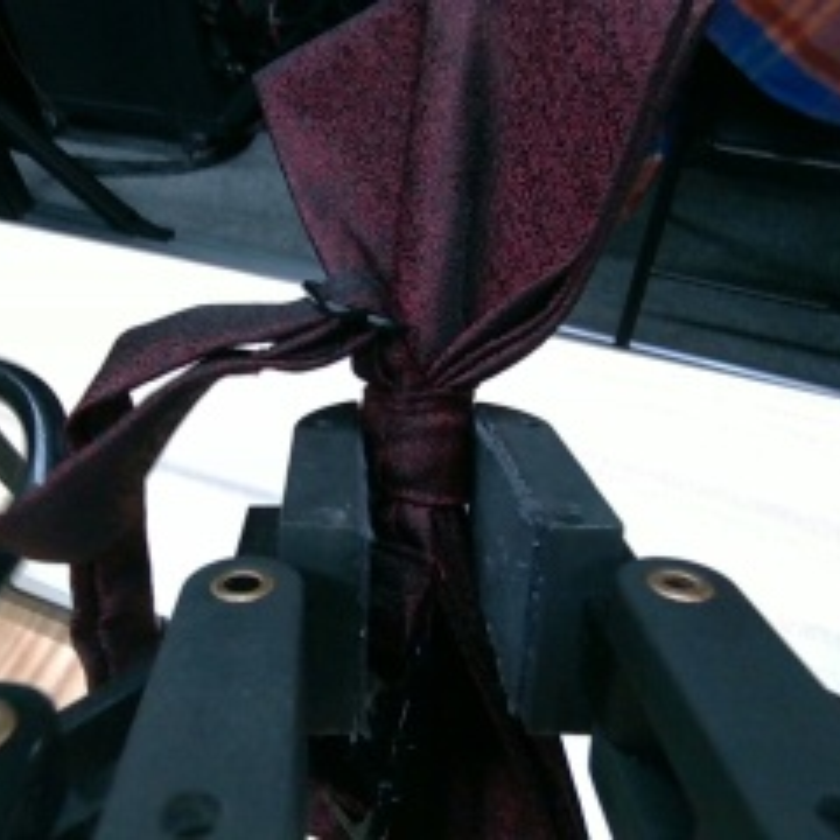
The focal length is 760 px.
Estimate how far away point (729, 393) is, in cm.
36.6
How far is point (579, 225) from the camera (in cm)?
9.0
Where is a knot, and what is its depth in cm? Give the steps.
Position in the image: (418, 421)
Opposite edges: (416, 393), (416, 502)
Apparent size = 502 - 393 = 109 px
Actual size ≈ 1.4 cm
Depth = focal length · actual size / apparent size = 760 · 1.4 / 109 = 9.8 cm
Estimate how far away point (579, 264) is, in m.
0.09
